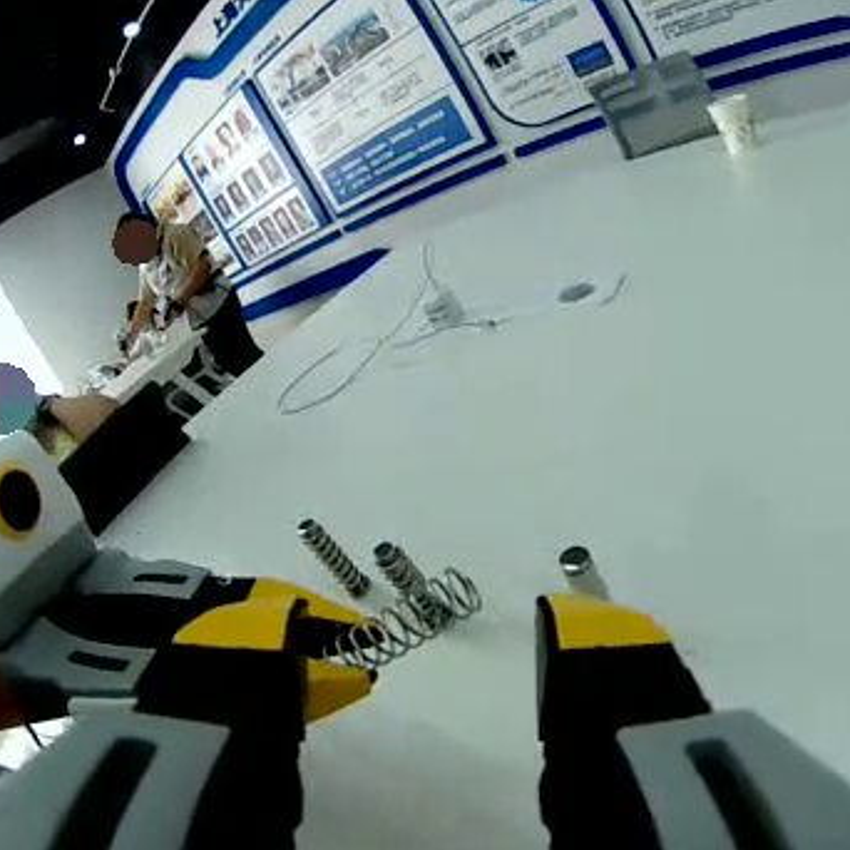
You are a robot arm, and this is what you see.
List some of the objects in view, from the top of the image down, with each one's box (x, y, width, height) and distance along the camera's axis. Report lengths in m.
white paper cup: [706, 94, 55, 63], 0.639 m
small metal cylinder: [559, 544, 50, 55], 0.167 m

